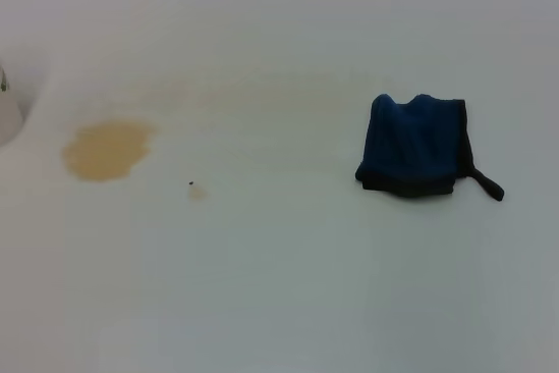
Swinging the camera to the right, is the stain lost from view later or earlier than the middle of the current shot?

earlier

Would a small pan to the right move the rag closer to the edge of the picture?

no

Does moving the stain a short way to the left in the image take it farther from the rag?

yes

